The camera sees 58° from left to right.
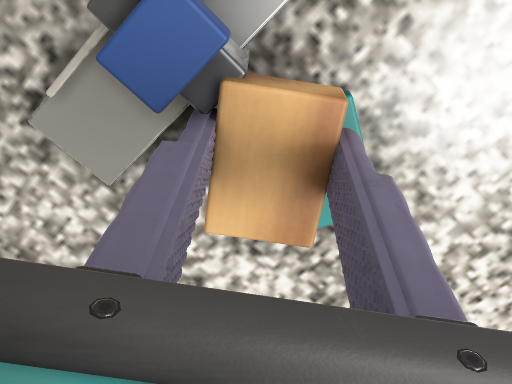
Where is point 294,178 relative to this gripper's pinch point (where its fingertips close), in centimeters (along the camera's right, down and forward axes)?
(0.8, 1.6, -1.4)

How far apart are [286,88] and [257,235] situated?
2.62 inches

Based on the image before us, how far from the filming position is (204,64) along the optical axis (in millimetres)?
165

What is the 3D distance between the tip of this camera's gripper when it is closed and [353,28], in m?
0.066

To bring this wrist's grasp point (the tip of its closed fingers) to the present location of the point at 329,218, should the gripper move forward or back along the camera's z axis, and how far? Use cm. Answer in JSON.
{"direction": "forward", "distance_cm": 4.3}

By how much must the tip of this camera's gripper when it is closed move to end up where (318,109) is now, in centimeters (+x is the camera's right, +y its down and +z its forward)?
(1.6, -1.0, -2.8)

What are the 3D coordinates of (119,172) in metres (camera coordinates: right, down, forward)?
(-0.069, -0.010, 0.233)

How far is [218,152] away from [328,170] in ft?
0.150

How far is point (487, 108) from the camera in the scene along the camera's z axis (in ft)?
0.760

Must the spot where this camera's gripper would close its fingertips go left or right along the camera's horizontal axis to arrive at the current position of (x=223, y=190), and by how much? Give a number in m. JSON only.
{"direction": "left", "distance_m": 0.022}

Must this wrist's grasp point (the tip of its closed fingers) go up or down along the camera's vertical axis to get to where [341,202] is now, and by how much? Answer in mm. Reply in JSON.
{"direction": "down", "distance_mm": 26}

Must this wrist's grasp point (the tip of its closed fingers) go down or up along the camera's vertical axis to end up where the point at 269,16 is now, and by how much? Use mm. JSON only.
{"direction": "up", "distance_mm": 53}

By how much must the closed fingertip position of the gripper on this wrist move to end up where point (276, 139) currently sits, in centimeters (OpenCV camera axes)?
(0.0, 0.1, -2.2)

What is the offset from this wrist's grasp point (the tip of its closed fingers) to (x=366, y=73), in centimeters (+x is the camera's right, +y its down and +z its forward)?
(4.6, -3.5, 1.7)

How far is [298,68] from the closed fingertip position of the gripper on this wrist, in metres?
0.043

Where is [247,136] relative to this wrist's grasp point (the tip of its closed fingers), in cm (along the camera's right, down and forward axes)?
(-1.1, 0.0, -2.2)

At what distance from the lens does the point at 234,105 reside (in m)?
0.179

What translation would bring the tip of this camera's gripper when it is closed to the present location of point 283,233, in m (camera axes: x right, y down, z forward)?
(0.004, 0.041, -0.001)

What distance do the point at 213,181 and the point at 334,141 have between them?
0.173ft

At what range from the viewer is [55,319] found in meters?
0.068
